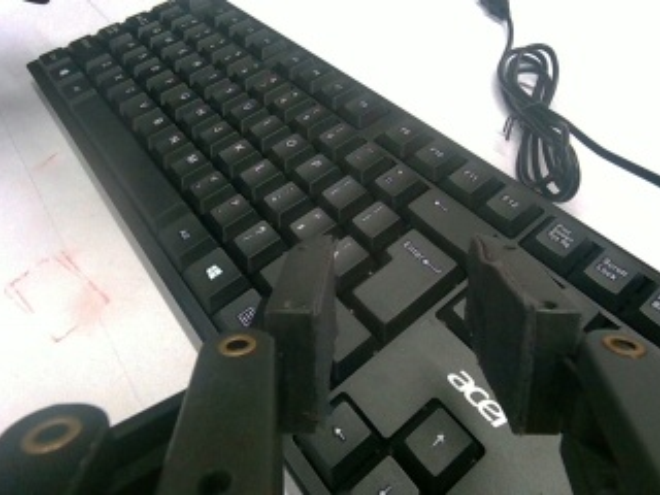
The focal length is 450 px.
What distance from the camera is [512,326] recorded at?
0.07 meters

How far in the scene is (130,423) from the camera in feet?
0.21

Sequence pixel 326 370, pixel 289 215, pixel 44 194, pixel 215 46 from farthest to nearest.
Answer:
1. pixel 215 46
2. pixel 44 194
3. pixel 289 215
4. pixel 326 370

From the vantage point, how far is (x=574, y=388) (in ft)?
0.22

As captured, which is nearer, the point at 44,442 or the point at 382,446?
the point at 44,442

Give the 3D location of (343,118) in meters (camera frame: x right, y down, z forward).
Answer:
(0.007, -0.061, 0.210)

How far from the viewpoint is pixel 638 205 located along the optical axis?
0.18 metres

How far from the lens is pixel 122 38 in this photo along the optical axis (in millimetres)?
284

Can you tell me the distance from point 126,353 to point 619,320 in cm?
16.7

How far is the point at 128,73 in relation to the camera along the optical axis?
0.866ft

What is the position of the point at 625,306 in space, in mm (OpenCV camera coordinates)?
(92, 18, 132)

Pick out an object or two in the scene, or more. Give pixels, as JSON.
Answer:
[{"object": "coiled cable", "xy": [541, 124]}]

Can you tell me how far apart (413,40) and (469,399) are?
0.765ft

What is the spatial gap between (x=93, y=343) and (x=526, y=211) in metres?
0.17

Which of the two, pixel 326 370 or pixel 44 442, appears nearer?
pixel 44 442

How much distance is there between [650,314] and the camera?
126 millimetres

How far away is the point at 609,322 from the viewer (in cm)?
13.0

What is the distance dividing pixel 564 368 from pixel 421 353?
67 mm
